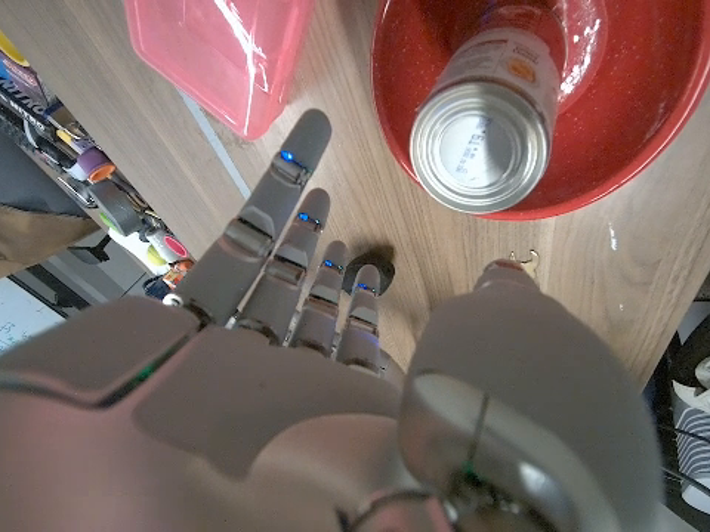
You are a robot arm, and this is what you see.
the can at (493, 126) z-depth ... 14.1 cm.
the can at (493, 126) / the tray at (219, 59) distance ... 21.7 cm.
sensor-to-tray at (219, 59) distance ... 25.5 cm.
Euclidean distance the spot at (391, 144) to the spot at (624, 250) ... 21.2 cm.
the spot at (624, 250) depth from viewpoint ... 26.3 cm.
the spot at (423, 321) distance from viewpoint ... 46.5 cm.
